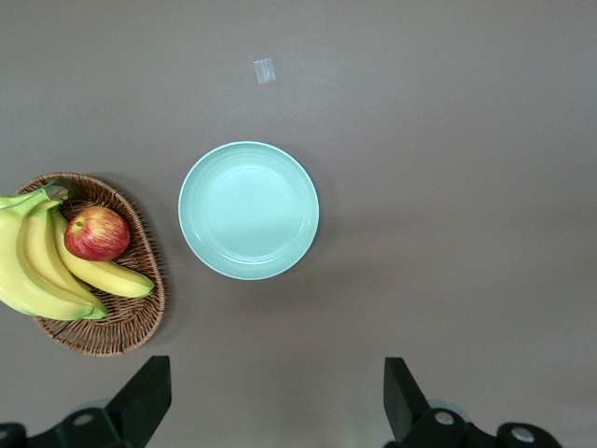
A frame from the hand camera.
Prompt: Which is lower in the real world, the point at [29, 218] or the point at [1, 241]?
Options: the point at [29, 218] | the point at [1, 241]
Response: the point at [29, 218]

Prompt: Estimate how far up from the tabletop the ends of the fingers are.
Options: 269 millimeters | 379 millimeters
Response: 379 millimeters

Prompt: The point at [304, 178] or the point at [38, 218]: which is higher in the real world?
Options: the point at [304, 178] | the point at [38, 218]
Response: the point at [38, 218]

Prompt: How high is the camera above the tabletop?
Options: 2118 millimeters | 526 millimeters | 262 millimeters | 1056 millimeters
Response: 526 millimeters

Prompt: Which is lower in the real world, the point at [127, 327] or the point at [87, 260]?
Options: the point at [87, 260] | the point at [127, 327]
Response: the point at [127, 327]

